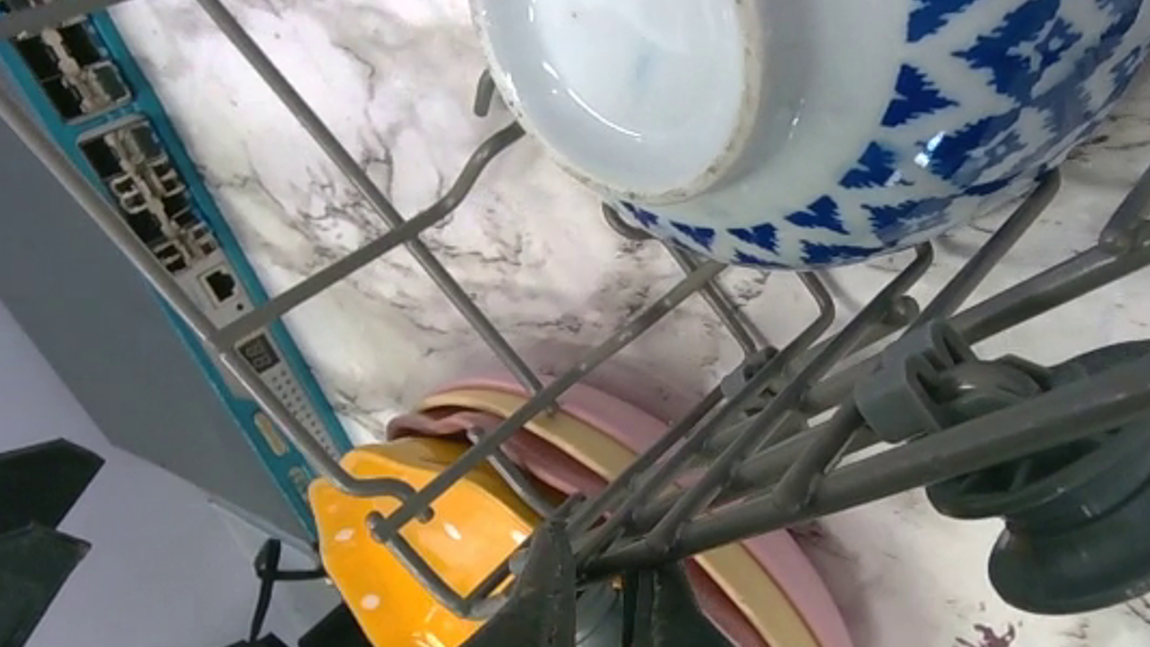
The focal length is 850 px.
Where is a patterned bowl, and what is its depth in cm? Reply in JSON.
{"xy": [788, 91], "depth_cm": 10.5}
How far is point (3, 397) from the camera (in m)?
0.579
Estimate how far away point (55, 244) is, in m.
0.398
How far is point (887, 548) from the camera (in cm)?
23.7
